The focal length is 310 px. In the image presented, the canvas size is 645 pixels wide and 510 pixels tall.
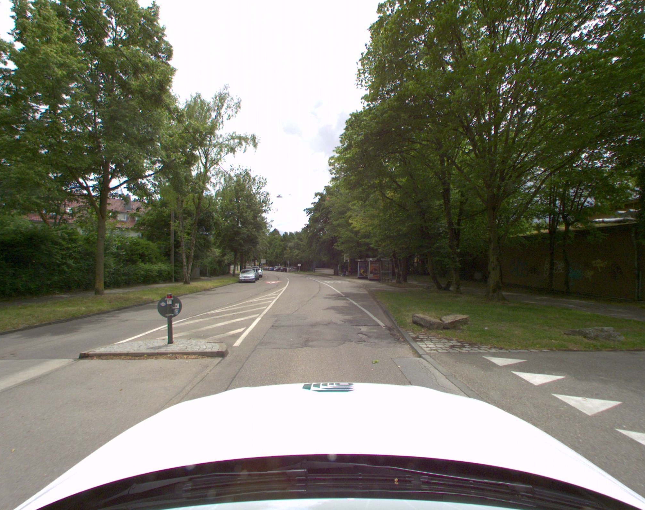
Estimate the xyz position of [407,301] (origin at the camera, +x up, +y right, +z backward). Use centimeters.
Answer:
(-188, 347, -1267)

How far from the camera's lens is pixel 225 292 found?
20.2 meters

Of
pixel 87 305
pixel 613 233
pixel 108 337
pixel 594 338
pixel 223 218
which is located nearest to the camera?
pixel 594 338

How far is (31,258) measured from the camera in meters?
13.4

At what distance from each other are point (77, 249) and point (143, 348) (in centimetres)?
1461

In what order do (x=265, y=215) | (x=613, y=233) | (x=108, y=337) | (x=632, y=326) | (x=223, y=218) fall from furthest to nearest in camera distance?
(x=265, y=215)
(x=223, y=218)
(x=613, y=233)
(x=632, y=326)
(x=108, y=337)

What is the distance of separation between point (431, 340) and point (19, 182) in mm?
11595

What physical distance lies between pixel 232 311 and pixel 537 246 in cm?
2213

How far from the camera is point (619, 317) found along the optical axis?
9.18 metres

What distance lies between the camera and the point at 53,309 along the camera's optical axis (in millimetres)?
9904

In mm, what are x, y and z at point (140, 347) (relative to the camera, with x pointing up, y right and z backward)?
(-1638, -3263, -5565)

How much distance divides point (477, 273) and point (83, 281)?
3173cm

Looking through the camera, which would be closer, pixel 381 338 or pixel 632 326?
pixel 381 338

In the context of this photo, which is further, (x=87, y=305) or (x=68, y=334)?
(x=87, y=305)

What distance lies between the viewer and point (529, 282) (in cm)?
2329

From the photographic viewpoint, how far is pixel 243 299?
50.3 feet

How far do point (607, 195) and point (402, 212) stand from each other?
32.8 ft

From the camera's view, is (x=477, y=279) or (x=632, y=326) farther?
(x=477, y=279)

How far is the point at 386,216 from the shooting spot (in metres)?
21.6

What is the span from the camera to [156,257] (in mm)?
26032

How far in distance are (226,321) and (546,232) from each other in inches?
900

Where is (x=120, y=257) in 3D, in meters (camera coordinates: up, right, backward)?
(-0.15, -13.14, -20.40)

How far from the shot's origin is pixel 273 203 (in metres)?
47.0
